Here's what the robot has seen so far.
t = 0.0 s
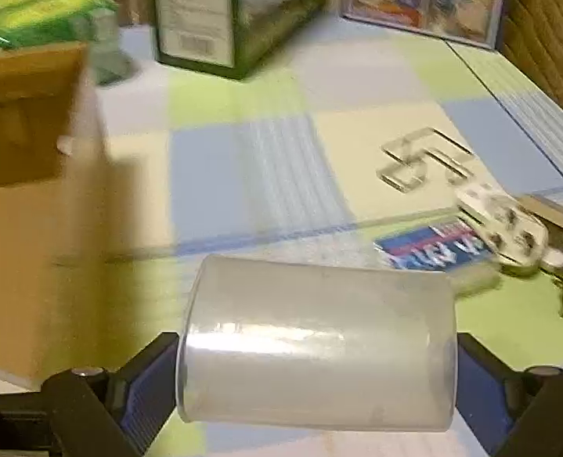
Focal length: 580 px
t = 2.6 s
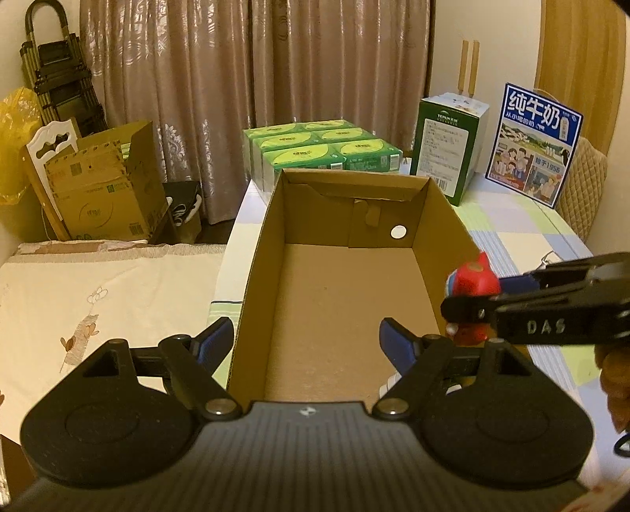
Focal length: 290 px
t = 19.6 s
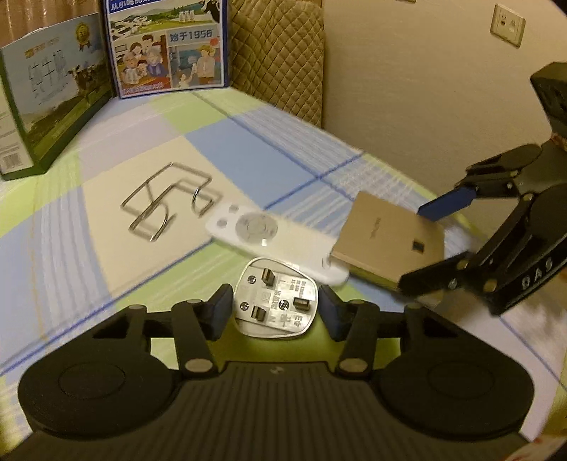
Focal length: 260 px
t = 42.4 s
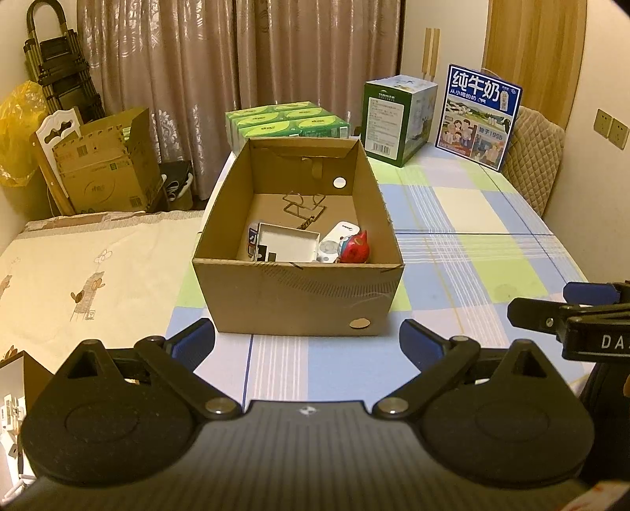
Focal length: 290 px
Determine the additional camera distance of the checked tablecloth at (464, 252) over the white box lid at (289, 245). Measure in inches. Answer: Approximately 3.5 inches.
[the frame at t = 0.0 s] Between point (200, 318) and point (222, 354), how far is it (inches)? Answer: Approximately 0.4 inches.
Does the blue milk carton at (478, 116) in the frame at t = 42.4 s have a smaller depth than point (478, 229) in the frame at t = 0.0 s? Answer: No.
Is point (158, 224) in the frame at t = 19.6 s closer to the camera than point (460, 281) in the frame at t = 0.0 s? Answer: Yes.
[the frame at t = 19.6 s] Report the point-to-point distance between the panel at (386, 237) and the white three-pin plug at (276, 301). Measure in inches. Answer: Approximately 3.9 inches.
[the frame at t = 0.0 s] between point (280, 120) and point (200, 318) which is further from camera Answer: Point (280, 120).
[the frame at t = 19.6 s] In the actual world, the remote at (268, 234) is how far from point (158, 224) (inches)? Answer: Approximately 3.9 inches.
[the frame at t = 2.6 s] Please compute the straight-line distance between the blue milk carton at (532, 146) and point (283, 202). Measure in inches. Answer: Approximately 25.8 inches.
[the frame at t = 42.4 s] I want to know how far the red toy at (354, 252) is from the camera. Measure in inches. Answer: Approximately 15.8 inches.
